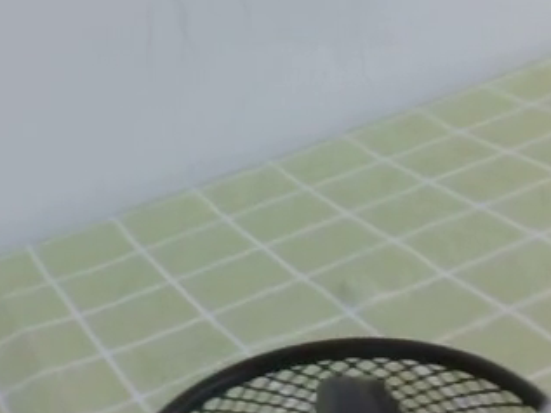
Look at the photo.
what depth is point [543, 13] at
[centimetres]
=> Approx. 66.4 cm
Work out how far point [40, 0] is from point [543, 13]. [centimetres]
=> Approx. 31.5 cm
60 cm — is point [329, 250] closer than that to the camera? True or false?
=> True
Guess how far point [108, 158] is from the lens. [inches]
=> Approx. 22.0 in
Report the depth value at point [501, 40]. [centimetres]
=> Approx. 65.6 cm
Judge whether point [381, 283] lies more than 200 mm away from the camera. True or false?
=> True
